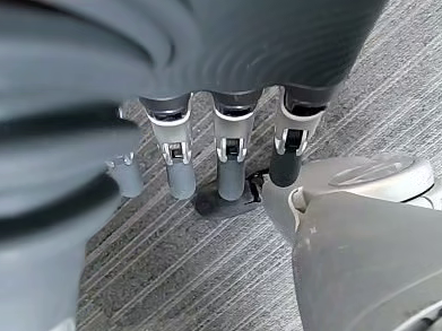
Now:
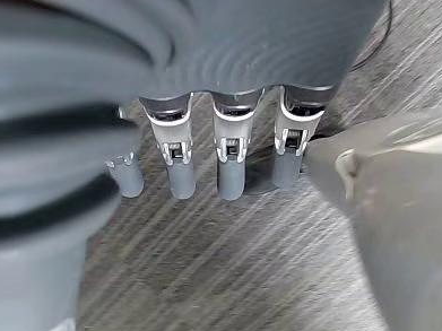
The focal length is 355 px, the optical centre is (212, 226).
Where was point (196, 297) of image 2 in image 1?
[148, 320]
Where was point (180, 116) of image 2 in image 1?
on the gripper
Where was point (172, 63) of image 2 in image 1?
on the gripper
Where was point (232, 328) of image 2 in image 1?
out of view
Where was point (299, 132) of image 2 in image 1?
on the gripper
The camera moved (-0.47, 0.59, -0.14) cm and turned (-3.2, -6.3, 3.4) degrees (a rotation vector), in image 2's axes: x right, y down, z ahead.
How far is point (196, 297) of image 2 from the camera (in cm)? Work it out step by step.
In image 1: (148, 320)
Lens distortion: small
Corrected for the turn = (148, 320) rotated by (3.2, 6.3, -3.4) degrees = (193, 300)
Disparity in x = 193 − 196 = -3 px, too small to triangulate
Depth by eye ≈ 62.6 cm
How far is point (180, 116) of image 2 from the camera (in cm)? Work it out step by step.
In image 1: it moves with the camera, so can't triangulate
Depth by eye ≈ 15.5 cm
